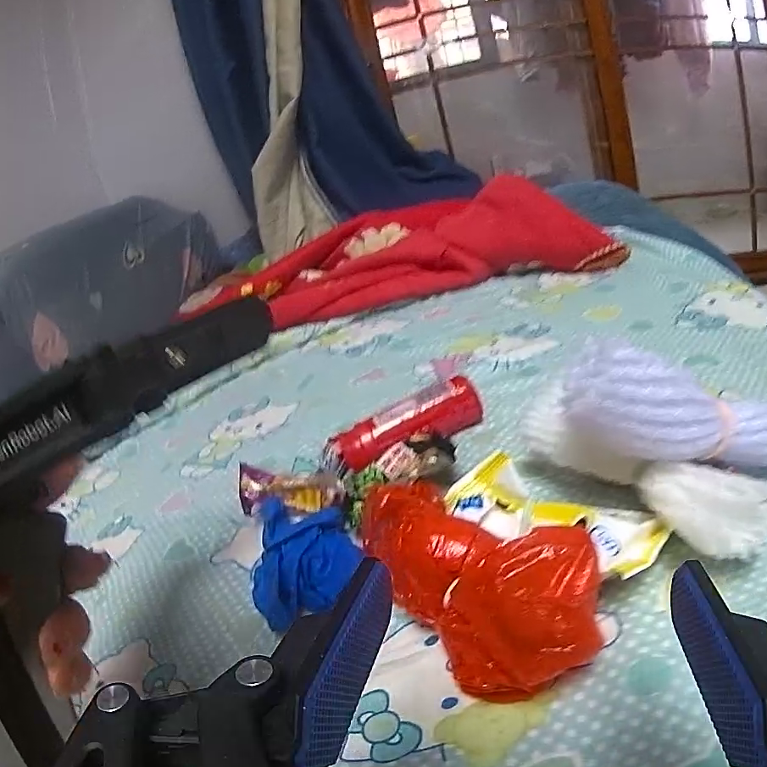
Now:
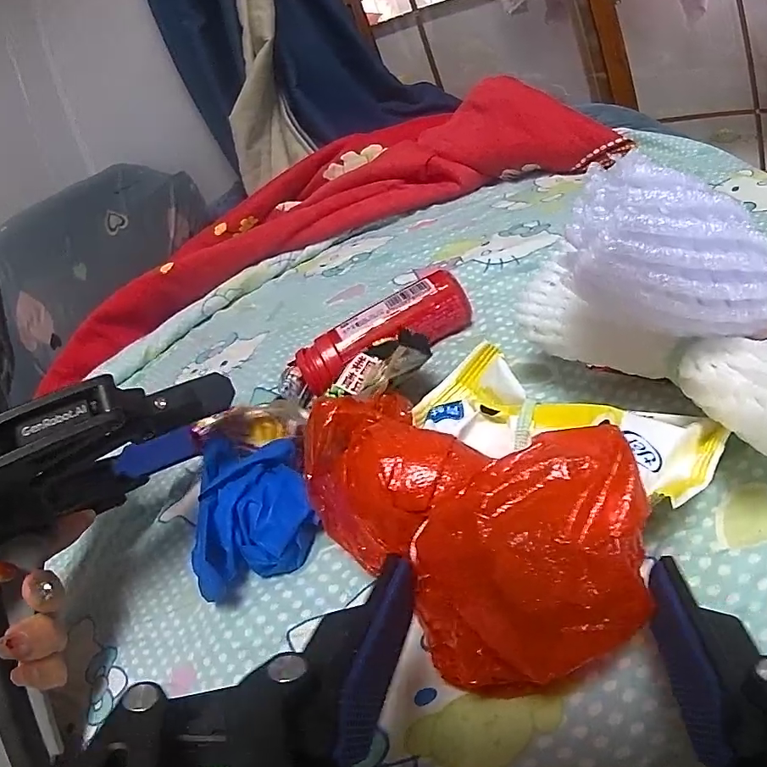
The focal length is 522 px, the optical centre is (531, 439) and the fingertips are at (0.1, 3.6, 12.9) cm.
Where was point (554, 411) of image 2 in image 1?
[548, 508]
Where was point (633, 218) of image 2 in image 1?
[611, 384]
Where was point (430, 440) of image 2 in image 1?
[462, 525]
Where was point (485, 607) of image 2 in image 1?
[494, 637]
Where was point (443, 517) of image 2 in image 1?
[470, 577]
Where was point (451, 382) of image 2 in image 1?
[471, 478]
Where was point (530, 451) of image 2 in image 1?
[529, 538]
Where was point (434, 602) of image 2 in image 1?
[459, 633]
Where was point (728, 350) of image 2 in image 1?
[673, 472]
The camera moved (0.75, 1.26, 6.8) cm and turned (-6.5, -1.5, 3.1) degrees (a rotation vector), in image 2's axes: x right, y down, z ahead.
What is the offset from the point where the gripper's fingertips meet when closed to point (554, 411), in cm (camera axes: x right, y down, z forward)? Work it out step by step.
Match in image 1: (548, 508)
Lens distortion: small
With the camera's turn undone = (548, 508) rotated by (6.5, 1.5, -3.1) degrees = (564, 447)
Disparity in y = 447 - 411 = 36 px
Pixels from centre = 447 - 439 = 8 px
Depth = (focal length × move down - pixels from centre × move ahead) / disparity = (522 × 1.26 - 8 × 6.8) / 36 = (657.72 - 54.4) / 36 = 603.32 / 36 = 16.8 cm
Right of the camera = (x - centre x) × depth / focal length = (554 - 531) × 16.8 / 522 = 0.7 cm
Down from the camera = (y - centre y) × depth / focal length = (411 - 439) × 16.8 / 522 = -0.9 cm
Offset = (right, down, depth) - fingertips = (0.7, -0.9, 16.8) - (0.1, 3.6, 12.9) = (0.6, -4.5, 3.9) cm
Between the fingers? no
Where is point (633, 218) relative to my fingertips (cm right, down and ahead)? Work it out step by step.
Match in image 1: (611, 384)
Lens distortion: too large to triangulate
Depth by eye ≈ 12.7 cm
Right of the camera ≈ 2.7 cm
Down from the camera ≈ -5.8 cm
Offset = (right, down, depth) - fingertips = (2.7, -5.8, 12.7) - (0.1, 3.6, 12.9) = (2.6, -9.4, -0.2) cm
Between the fingers? no
